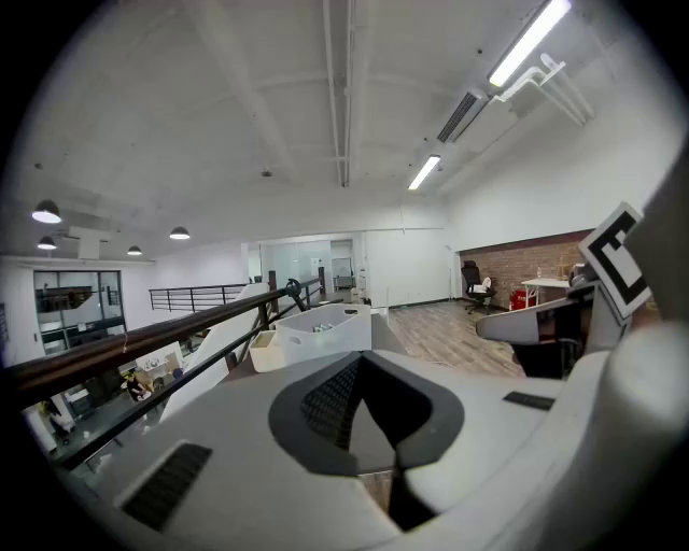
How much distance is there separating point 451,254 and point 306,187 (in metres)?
4.42

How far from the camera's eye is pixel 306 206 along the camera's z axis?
393.6 cm

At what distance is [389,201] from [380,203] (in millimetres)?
252

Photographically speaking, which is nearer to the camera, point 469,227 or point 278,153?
point 278,153

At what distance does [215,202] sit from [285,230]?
233.0 cm

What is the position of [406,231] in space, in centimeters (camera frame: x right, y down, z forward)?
(128.9, -105.8, 423.7)

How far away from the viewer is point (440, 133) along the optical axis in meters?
1.62

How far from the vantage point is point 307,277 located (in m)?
5.37

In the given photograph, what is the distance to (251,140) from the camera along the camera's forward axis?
2114 millimetres

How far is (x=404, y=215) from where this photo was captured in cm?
419.9

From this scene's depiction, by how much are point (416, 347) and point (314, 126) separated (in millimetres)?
3828

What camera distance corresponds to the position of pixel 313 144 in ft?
8.49

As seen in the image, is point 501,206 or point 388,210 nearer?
point 501,206

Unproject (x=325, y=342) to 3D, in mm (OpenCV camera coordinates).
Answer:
(-98, 215, 457)

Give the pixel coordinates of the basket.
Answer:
[323, 328]

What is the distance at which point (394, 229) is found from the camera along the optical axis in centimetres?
419.1

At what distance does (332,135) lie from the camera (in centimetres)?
239.4

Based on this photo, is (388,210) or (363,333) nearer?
(363,333)
